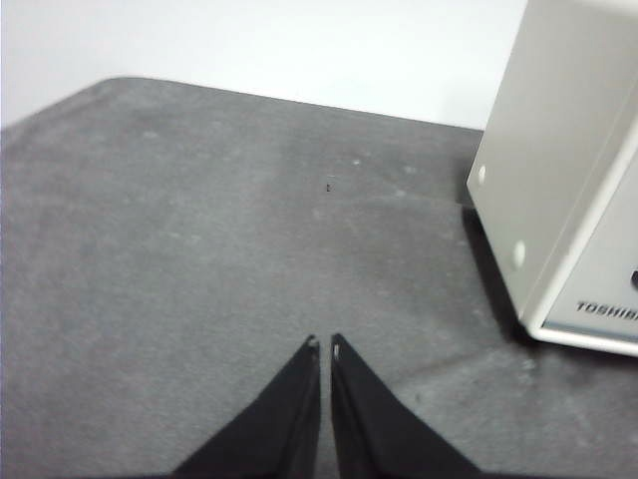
Measured from the camera, the spot at (373, 167) is 0.525 meters away.
From the camera, the spot at (139, 114) is more distant than the spot at (397, 374) by 0.288 meters.
The distance from the camera to the spot at (364, 338) comes out to 0.292 meters.
Relative to the camera, the spot at (452, 344) sits at a depth of 0.298 meters.
